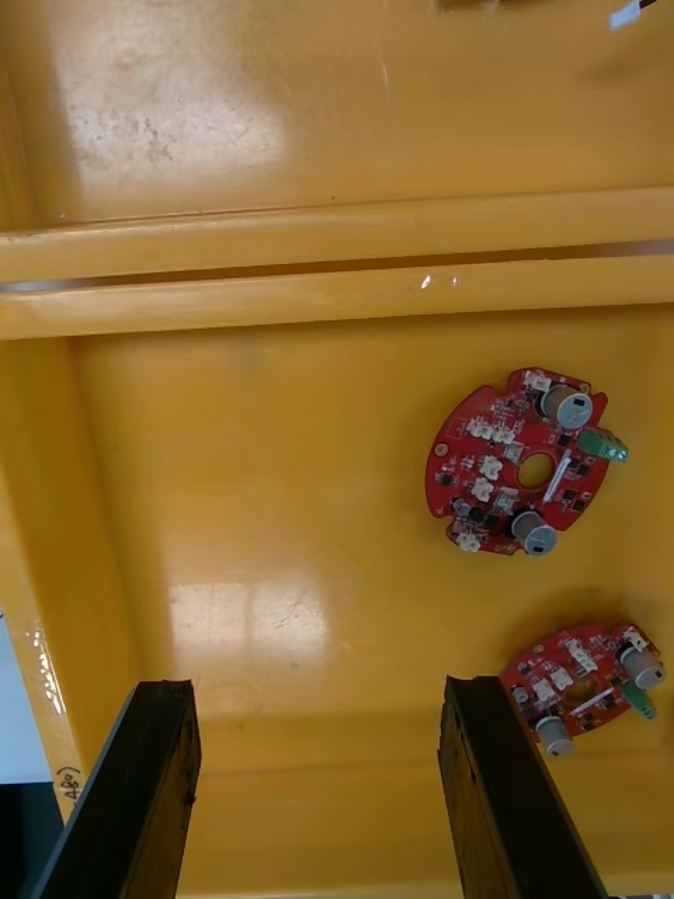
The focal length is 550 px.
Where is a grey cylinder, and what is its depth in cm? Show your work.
Location: (567, 408)
Opposite edges: (544, 396), (589, 418)
Apparent span = √((589 − 544)² + (418 − 396)²) = 50 px
Actual span ≈ 2.1 cm
Depth = focal length × actual span / apparent span = 550 × 2.1 / 50 = 23.1 cm
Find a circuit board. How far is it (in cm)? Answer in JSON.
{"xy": [473, 467], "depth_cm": 25.0}
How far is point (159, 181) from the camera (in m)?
0.224
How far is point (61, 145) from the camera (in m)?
0.220
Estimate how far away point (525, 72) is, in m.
0.212
